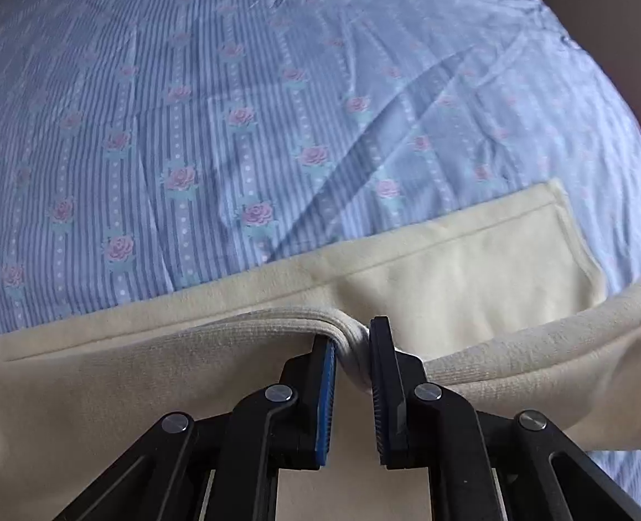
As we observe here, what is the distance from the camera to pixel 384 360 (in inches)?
3.52

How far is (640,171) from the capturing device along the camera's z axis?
361 mm

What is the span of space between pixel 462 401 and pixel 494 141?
30.9 centimetres

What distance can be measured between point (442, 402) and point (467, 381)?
0.06m

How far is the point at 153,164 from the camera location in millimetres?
226

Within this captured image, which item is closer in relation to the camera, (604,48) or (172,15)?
(172,15)

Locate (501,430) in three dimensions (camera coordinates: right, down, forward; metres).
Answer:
(0.041, 0.040, 0.064)

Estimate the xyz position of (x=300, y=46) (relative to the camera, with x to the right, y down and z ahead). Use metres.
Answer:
(-0.024, -0.209, 0.288)

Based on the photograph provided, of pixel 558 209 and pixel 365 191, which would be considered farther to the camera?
pixel 558 209

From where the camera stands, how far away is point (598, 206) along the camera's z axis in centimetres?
30.4

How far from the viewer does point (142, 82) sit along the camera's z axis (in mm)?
245

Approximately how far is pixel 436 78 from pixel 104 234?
0.34 meters

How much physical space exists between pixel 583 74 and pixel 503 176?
0.43m

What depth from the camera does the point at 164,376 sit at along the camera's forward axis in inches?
6.05

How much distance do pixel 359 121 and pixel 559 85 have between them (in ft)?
1.23

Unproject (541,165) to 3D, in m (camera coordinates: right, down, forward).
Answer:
(0.236, -0.101, 0.300)

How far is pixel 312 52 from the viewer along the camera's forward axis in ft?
0.94

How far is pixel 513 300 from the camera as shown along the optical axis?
246 millimetres

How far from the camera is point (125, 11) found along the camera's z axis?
27.1cm

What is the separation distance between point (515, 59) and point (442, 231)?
0.34 m

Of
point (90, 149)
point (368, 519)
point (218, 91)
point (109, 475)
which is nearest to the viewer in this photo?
point (109, 475)

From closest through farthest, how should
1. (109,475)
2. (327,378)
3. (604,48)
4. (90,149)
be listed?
1. (109,475)
2. (327,378)
3. (90,149)
4. (604,48)

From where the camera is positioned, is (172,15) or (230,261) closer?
(230,261)
